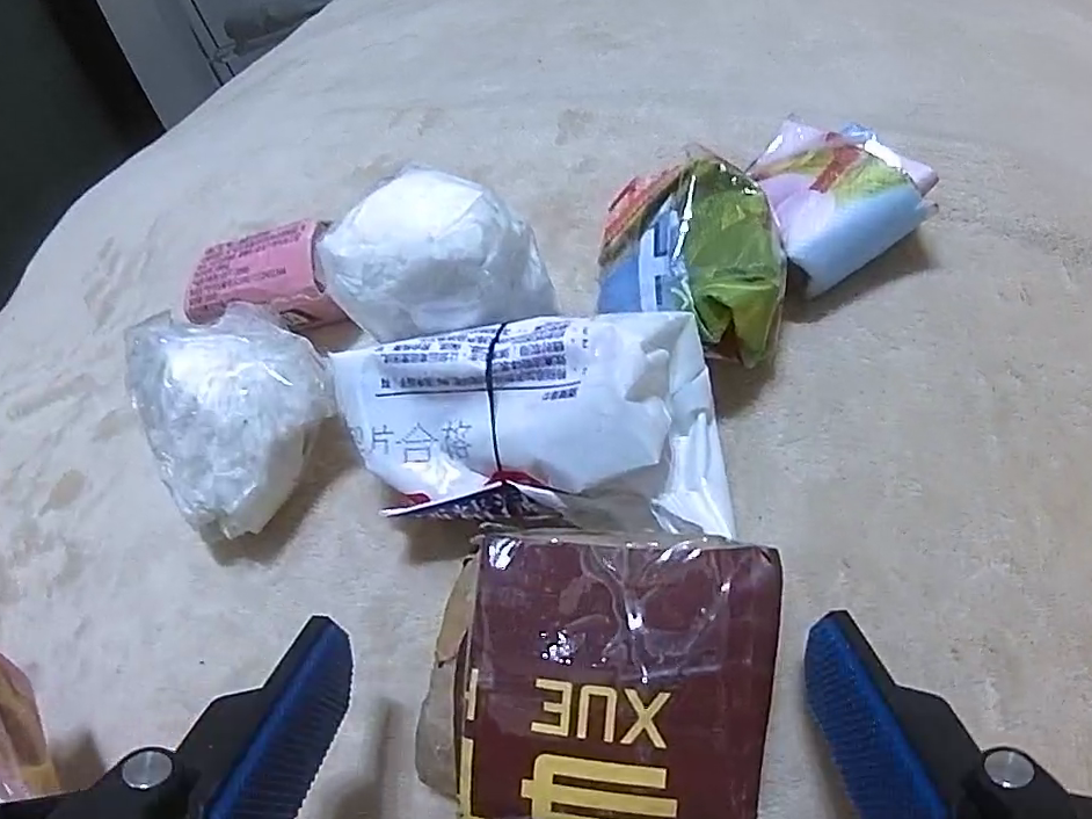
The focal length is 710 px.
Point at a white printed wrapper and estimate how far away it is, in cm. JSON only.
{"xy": [536, 407], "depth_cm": 13.3}
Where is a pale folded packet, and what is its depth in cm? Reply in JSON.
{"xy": [849, 204], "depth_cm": 15.3}
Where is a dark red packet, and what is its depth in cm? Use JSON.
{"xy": [623, 697], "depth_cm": 10.5}
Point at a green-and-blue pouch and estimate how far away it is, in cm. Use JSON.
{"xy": [715, 256], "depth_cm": 15.2}
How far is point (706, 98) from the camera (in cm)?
23.6
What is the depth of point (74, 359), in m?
0.250
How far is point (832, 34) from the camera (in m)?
0.261
